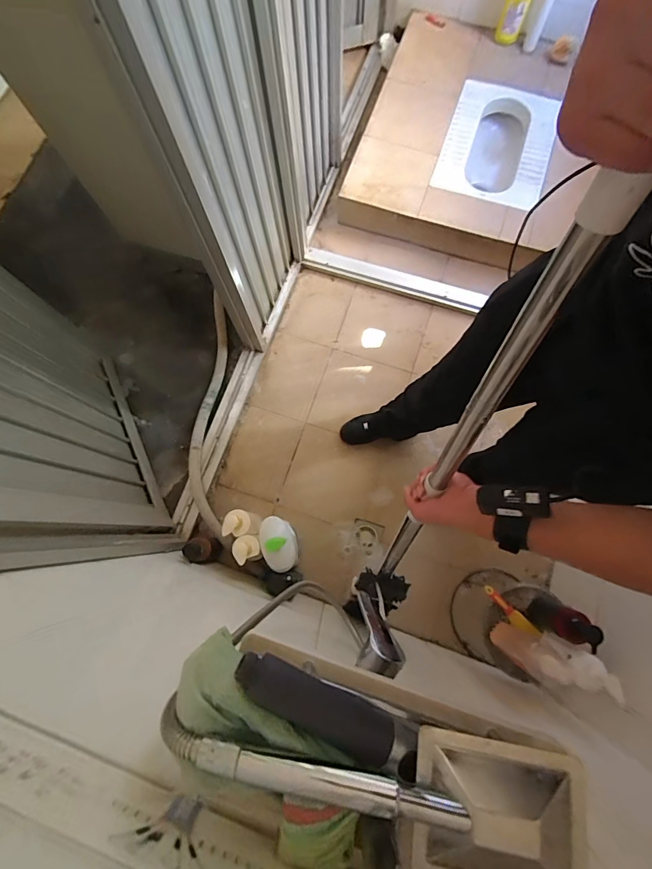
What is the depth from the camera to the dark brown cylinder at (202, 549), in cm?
119.3
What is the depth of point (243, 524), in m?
1.16
